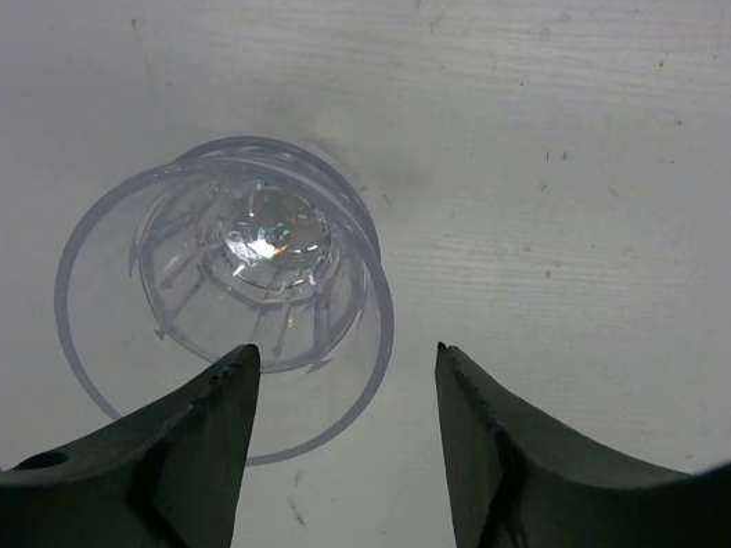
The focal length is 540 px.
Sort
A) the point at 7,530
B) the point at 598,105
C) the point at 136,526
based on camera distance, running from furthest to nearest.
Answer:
the point at 598,105
the point at 136,526
the point at 7,530

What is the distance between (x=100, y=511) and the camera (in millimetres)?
60

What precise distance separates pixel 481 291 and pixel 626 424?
11.8 centimetres

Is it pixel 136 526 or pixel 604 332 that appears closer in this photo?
pixel 136 526

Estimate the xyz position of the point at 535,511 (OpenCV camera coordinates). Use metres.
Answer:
(0.021, 0.029, 0.064)

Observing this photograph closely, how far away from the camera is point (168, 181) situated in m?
0.264

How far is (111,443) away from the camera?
0.266ft

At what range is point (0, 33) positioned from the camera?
24.5cm

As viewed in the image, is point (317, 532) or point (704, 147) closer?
point (704, 147)

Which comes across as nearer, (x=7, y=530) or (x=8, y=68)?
(x=7, y=530)

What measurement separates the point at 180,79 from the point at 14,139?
0.291 ft

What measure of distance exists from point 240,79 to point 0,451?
0.269 meters

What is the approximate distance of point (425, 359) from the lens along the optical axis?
0.952ft

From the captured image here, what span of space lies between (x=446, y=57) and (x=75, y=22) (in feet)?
0.543

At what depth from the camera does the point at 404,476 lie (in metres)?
0.318

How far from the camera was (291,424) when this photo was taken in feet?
1.012

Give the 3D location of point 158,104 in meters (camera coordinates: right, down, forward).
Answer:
(-0.096, -0.079, 0.252)

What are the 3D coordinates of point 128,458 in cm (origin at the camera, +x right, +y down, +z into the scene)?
(-3.2, 2.5, 7.3)

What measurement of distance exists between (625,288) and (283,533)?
0.824 ft

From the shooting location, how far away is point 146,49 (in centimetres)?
24.5

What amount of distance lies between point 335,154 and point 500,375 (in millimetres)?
146

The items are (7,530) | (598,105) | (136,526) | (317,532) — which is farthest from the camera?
(317,532)

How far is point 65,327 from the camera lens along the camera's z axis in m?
0.294
